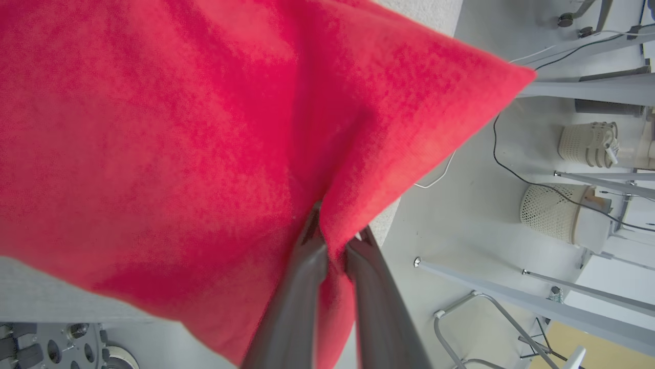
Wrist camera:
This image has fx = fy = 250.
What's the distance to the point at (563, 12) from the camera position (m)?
That's 1.176 meters.
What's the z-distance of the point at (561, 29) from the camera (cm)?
About 119.8 centimeters from the camera.
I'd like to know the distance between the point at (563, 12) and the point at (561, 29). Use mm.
Roughly 79 millimeters.
